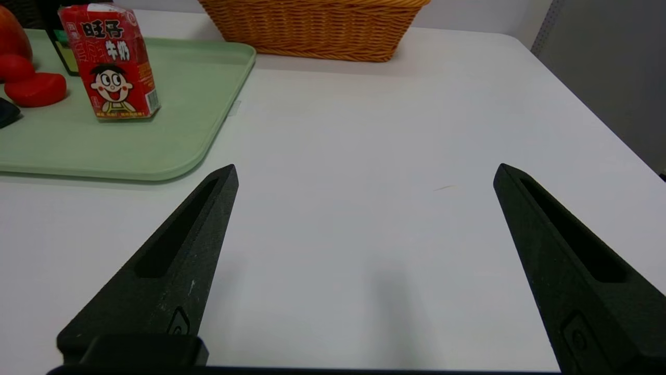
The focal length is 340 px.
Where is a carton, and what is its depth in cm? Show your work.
Location: (112, 60)
Endpoints: (79, 72), (146, 49)
Apparent size = sqrt((146 - 79)^2 + (72 - 49)^2) = 71 px
True size: about 5.8 cm
Depth = focal length * true size / apparent size = 340 * 5.8 / 71 = 27.8 cm
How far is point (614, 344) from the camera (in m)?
0.063
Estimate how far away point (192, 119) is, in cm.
32.3
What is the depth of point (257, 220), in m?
0.238
